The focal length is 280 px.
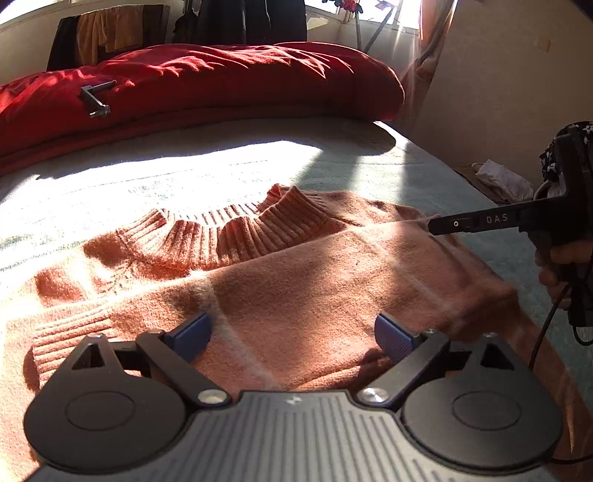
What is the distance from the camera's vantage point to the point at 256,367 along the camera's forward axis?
137mm

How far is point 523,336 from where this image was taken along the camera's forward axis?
0.192m

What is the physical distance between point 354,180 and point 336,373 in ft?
0.944

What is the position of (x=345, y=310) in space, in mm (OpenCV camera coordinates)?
(33, 38, 173)

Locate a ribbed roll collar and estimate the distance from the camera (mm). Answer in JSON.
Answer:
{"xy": [272, 237], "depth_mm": 227}

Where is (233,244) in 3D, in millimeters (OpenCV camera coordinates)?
(-47, -5, 212)

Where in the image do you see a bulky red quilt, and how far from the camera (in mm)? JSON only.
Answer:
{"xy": [208, 78], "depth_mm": 400}

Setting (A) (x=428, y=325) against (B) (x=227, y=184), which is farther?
(B) (x=227, y=184)

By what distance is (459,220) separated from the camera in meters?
0.223

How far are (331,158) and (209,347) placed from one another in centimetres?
35.5

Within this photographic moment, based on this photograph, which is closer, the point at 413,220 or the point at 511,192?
the point at 413,220

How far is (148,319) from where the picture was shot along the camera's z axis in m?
0.144

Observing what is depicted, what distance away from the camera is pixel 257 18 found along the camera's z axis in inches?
37.16

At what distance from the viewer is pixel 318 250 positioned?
0.214 m

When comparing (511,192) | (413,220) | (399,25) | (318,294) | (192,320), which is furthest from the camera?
(399,25)

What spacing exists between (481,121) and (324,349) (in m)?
1.651

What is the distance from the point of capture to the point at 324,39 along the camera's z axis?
1.958 meters

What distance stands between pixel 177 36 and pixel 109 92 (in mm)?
1303

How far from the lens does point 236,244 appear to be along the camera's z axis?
21.3 centimetres
